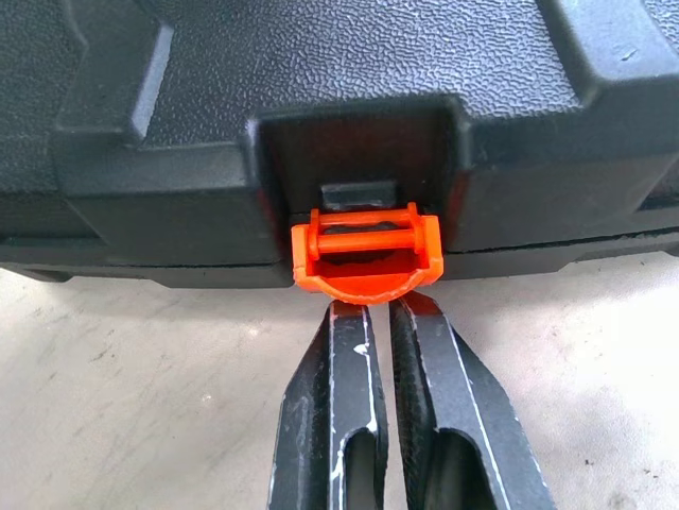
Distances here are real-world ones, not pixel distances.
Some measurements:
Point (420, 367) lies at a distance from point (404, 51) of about 5.5 cm.
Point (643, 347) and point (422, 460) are 8.4 cm apart.
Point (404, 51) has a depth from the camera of 7.5 cm.
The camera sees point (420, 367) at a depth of 6.8 cm.
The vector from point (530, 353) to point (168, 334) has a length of 10.0 cm.
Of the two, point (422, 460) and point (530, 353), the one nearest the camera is point (422, 460).
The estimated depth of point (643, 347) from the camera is 11.0 cm.
